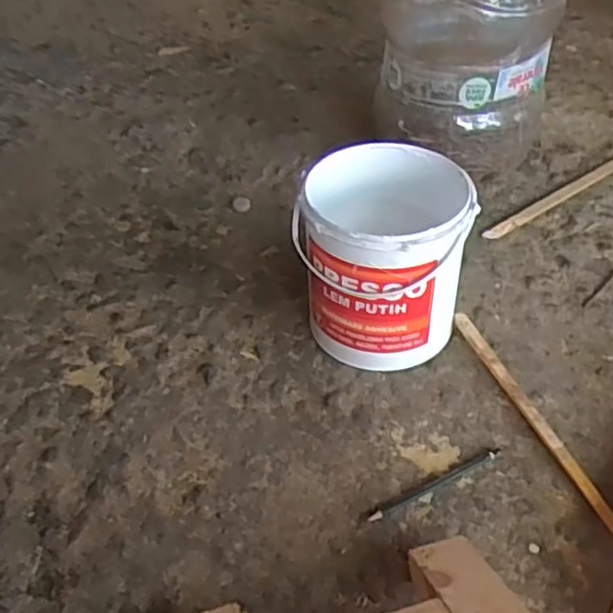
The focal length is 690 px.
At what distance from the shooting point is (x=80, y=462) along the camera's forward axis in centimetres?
70.5

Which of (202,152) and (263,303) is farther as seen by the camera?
(202,152)

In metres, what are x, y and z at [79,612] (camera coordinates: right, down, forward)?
(-0.197, 0.266, 0.596)

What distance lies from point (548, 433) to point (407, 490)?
163 millimetres

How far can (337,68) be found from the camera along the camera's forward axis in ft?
4.595

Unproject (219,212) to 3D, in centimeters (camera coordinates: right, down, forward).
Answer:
(-13.1, -14.1, 104.7)

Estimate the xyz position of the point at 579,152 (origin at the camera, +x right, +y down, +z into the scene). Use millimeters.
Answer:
(447, -251, 1128)

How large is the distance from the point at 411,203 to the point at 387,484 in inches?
12.89

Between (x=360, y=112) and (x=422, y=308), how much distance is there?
62.5cm

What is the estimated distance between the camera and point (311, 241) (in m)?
0.738

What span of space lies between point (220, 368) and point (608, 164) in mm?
715

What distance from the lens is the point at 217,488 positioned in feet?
2.245

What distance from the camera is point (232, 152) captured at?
1.154 m

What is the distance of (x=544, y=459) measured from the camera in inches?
27.52

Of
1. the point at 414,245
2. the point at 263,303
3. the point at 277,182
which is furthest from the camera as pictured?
the point at 277,182

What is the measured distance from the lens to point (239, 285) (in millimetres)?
918

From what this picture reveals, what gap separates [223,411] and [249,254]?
288 millimetres

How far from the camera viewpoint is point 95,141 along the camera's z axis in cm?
120.9

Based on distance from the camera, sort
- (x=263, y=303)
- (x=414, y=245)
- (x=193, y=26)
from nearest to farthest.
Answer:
(x=414, y=245) → (x=263, y=303) → (x=193, y=26)

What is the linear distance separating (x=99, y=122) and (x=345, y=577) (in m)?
0.963

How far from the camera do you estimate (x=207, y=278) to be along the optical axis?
0.930 metres

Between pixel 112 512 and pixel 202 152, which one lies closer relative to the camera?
pixel 112 512
